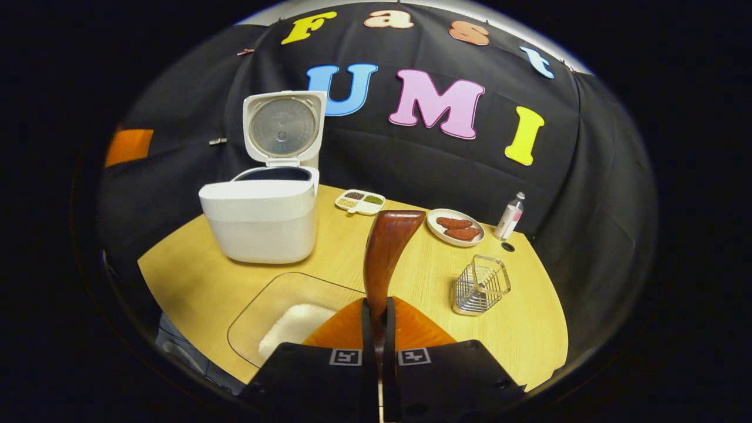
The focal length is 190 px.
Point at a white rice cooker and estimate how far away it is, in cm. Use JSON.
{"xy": [261, 220], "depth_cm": 26.1}
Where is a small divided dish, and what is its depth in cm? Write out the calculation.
Position in the image: (359, 201)
Edge pixels: (336, 200), (383, 205)
Span in pixels = √((383 - 336)² + (205 - 200)²) = 47 px
Real span ≈ 16.6 cm
Depth = focal length · real span / span in pixels = 190 · 16.6 / 47 = 67.1 cm
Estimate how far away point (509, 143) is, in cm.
58.2
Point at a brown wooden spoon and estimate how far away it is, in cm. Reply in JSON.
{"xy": [385, 252], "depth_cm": 10.0}
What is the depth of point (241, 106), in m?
0.554
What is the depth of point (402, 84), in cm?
56.8
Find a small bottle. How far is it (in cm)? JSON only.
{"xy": [509, 216], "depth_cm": 50.4}
